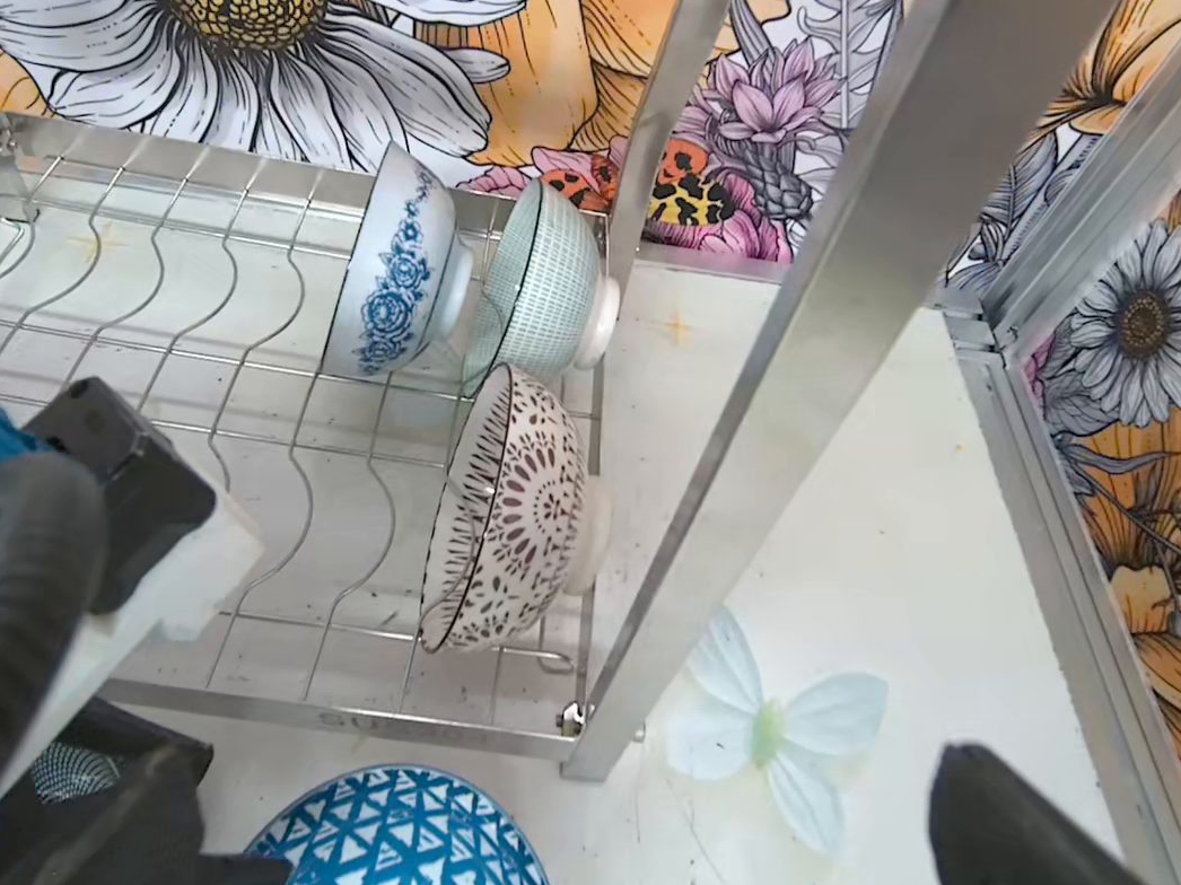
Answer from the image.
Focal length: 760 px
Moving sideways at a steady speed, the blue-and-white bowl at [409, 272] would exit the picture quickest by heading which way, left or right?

left

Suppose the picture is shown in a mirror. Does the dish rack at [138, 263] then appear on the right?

yes

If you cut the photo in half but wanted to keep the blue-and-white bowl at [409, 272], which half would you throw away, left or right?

right

